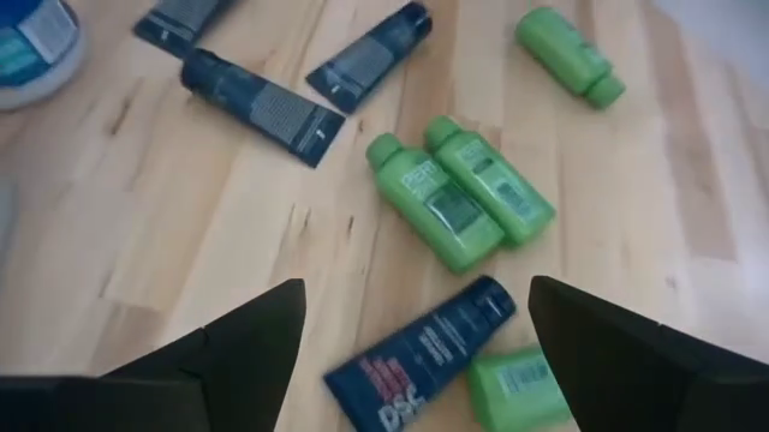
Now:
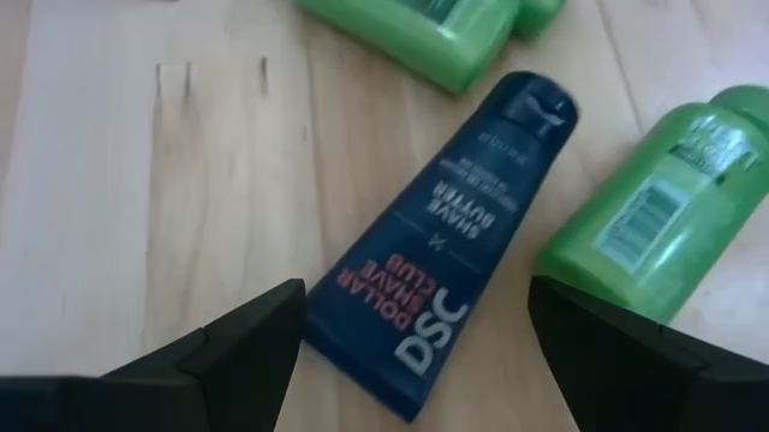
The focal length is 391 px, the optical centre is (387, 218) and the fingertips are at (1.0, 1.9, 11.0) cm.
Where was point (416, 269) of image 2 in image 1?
[402, 369]
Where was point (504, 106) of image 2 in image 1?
[475, 295]
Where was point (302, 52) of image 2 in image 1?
[375, 220]
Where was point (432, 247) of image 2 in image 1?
[415, 361]
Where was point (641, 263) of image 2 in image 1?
[513, 391]
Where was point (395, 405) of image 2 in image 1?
out of view
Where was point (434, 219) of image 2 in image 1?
[422, 346]
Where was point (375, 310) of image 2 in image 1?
[374, 384]
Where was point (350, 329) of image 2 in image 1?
[358, 392]
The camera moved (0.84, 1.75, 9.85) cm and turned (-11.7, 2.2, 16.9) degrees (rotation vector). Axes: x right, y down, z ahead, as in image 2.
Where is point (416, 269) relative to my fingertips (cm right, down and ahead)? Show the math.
Match in image 1: (402, 369)
Lens distortion: small
Corrected for the turn = (402, 369) rotated by (11.7, -2.2, -16.9) degrees = (416, 276)
Disparity in y = 276 - 269 = 7 px, too small to triangulate
Depth by eye ~ 11.1 cm
Right of the camera = (x - centre x) * depth / focal length = (416 - 387) * 11.1 / 391 = 0.8 cm
Down from the camera = (y - centre y) * depth / focal length = (269 - 218) * 11.1 / 391 = 1.4 cm
Offset = (right, down, depth) - fingertips = (0.8, 1.4, 11.1) - (1.0, 1.9, 11.0) = (-0.2, -0.5, 0.1) cm
Between the fingers? yes
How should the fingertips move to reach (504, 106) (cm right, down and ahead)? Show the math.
Match in image 1: (475, 295)
Lens distortion: small
Corrected for the turn = (475, 295) rotated by (11.7, -2.2, -16.9) degrees = (465, 189)
Disparity in y = 189 - 106 = 83 px
Pixels from centre = 189 - 218 = -29 px
Depth = (focal length * move down - pixels from centre * move ahead) / disparity = (391 * 1.75 - (-29) * 9.85) / 83 = (684.25 - (-285.65)) / 83 = 969.9 / 83 = 11.7 cm
Right of the camera = (x - centre x) * depth / focal length = (504 - 387) * 11.7 / 391 = 3.5 cm
Down from the camera = (y - centre y) * depth / focal length = (106 - 218) * 11.7 / 391 = -3.4 cm
Offset = (right, down, depth) - fingertips = (3.5, -3.4, 11.7) - (1.0, 1.9, 11.0) = (2.5, -5.3, 0.7) cm
Between the fingers? no
